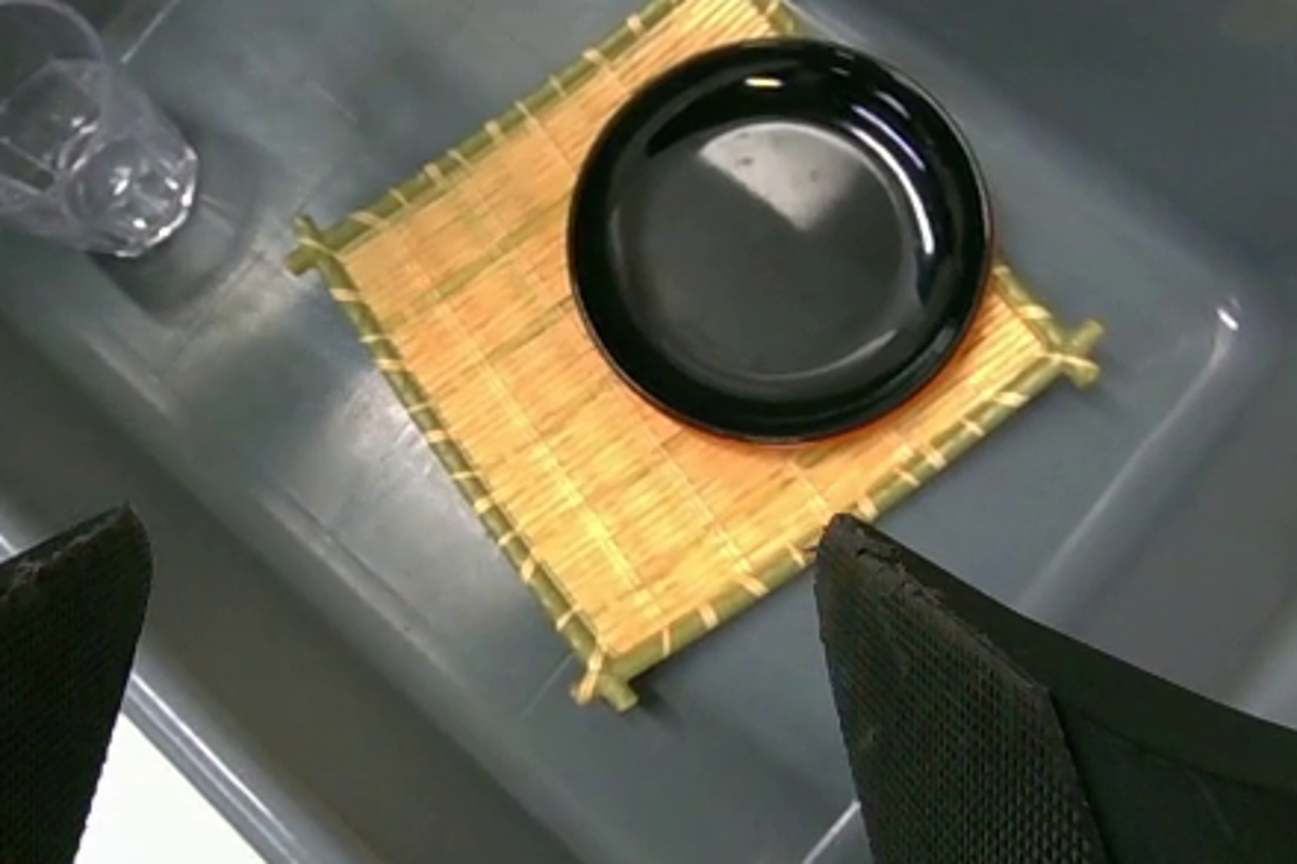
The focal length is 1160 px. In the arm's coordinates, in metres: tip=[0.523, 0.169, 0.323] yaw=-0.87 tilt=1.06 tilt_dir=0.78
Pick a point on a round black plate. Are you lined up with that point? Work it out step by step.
Round black plate: pixel (776, 204)
Where the gripper would land if lowered vertically: (627, 583)
Offset right in the picture: about 0.059 m
Offset up in the picture: about 0.140 m
Picture right, in the arm's axes = (cos(yaw), sin(yaw)) = (cos(-0.87), sin(-0.87)) = (0.645, -0.764)
Picture up, in the arm's axes = (-sin(yaw), cos(yaw)) = (0.764, 0.645)
Move = offset right * picture right + offset up * picture up = 0.059 * (0.645, -0.764) + 0.140 * (0.764, 0.645) = (0.145, 0.045) m
Goal = tip + move = (0.523, 0.169) + (0.145, 0.045) = (0.668, 0.214) m
Length of the move = sqrt(0.145^2 + 0.045^2) = 0.152 m
Lined up (within 0.02 m)? 0.152 >= 0.02, so no
